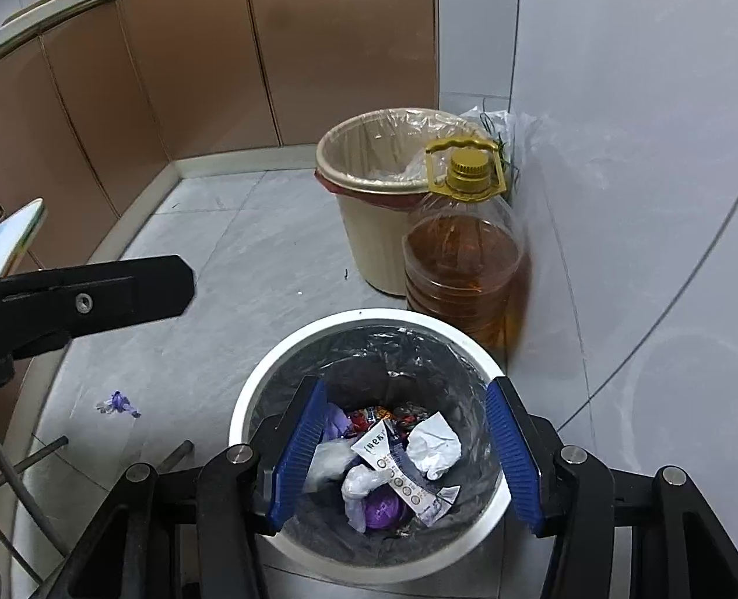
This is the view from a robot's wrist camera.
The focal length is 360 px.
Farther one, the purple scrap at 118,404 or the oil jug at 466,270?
the purple scrap

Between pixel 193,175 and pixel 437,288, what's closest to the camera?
pixel 437,288

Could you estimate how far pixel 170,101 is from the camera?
875 millimeters

